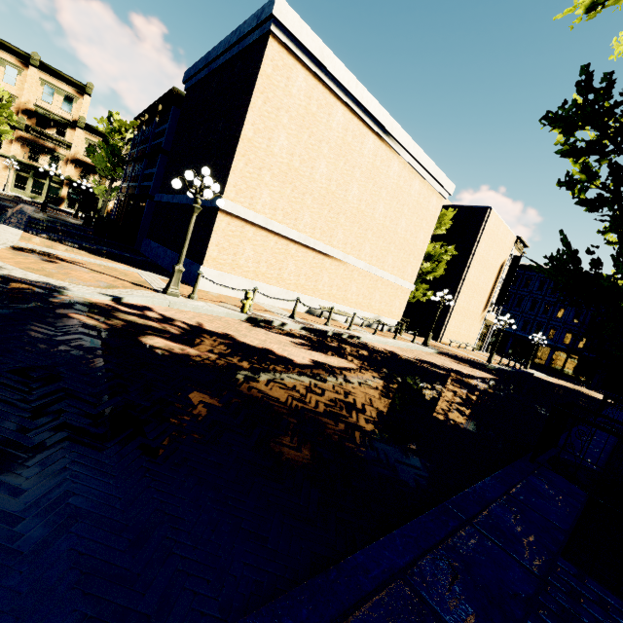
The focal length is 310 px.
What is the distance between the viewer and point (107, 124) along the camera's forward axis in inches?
1064

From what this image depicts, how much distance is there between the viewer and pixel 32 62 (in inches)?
1350

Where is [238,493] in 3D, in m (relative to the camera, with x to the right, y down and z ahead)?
(-0.61, 1.52, 2.60)

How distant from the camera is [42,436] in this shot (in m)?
2.51

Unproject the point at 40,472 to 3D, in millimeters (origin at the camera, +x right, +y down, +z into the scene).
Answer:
(-1904, 1131, 2188)

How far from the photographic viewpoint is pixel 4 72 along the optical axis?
3366cm

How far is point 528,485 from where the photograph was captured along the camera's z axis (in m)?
4.27

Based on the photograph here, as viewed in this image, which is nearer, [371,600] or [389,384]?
[371,600]

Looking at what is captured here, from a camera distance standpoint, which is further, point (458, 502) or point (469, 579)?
point (458, 502)

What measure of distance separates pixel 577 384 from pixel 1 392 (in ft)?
151

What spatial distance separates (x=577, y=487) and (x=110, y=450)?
6.36 meters

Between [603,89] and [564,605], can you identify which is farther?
[603,89]

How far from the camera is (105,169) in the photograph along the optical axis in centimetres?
2806

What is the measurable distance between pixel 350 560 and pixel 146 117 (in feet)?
99.9

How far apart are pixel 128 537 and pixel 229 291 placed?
1125cm

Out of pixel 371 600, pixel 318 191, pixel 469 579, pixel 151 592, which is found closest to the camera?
pixel 151 592

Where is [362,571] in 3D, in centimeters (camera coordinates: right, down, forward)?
(34, 173, 207)

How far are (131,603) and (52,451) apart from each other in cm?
139

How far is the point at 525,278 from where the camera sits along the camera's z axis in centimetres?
4547

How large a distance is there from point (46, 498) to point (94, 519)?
1.16 feet

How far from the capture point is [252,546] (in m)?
2.16

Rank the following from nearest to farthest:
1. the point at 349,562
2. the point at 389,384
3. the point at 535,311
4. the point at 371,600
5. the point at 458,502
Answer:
the point at 371,600, the point at 349,562, the point at 458,502, the point at 389,384, the point at 535,311

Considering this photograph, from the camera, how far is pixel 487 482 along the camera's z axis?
393 centimetres
